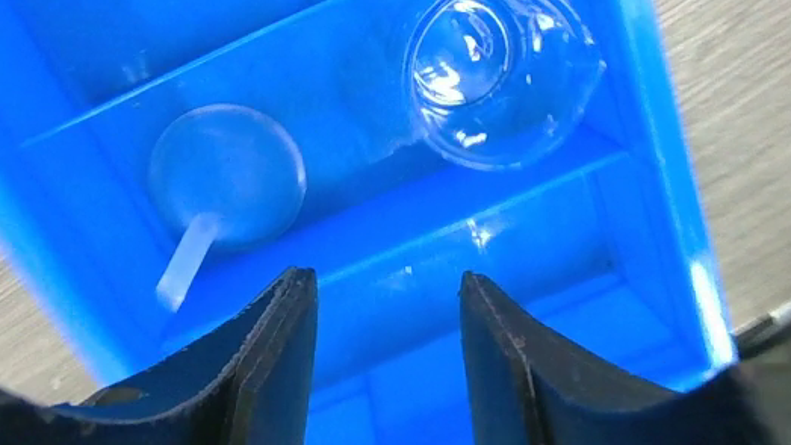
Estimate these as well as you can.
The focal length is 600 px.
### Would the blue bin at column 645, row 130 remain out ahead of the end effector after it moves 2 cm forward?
Yes.

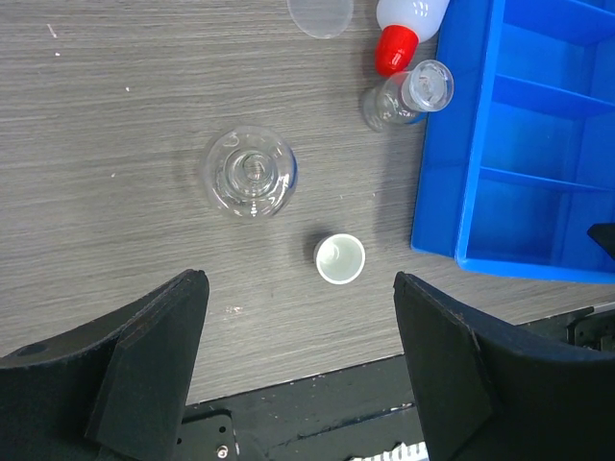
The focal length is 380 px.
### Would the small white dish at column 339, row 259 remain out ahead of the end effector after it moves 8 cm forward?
Yes.

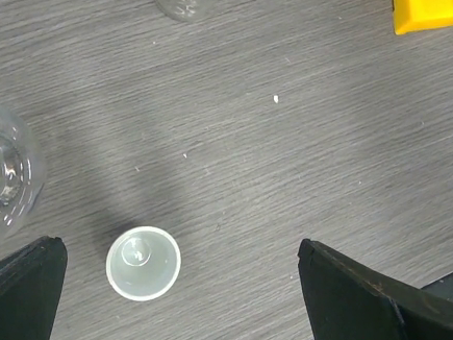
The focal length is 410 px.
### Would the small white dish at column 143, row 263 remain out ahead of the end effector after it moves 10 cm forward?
No.

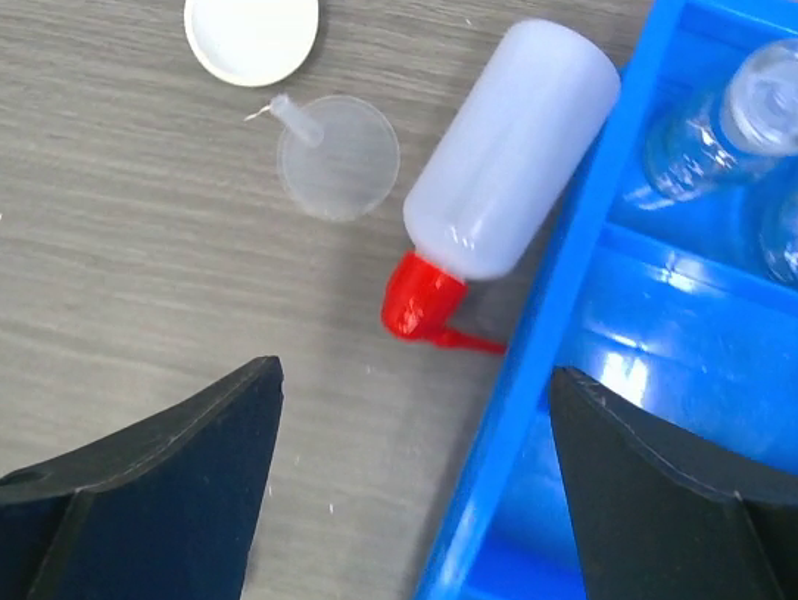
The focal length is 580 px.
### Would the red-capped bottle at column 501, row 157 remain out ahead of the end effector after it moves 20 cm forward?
No.

